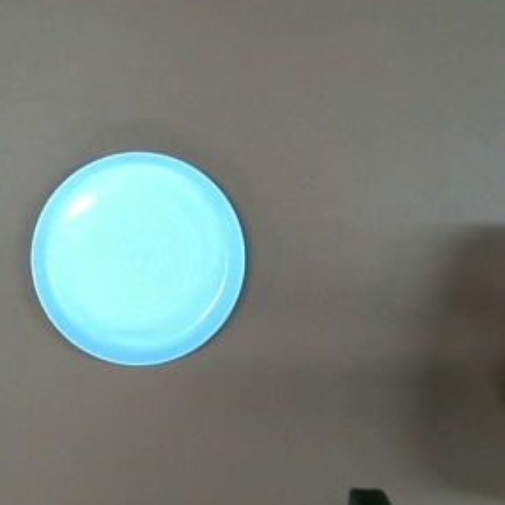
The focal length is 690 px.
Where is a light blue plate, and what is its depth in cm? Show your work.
Location: (137, 238)
Edge pixels: (32, 258), (243, 258)
Apparent size = 243 - 32 = 211 px
Real size ≈ 18.4 cm
Distance from the camera = focal length · real size / apparent size = 690 · 18.4 / 211 = 60.2 cm
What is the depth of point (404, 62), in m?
0.62
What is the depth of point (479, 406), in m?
0.64
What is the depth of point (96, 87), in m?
0.61
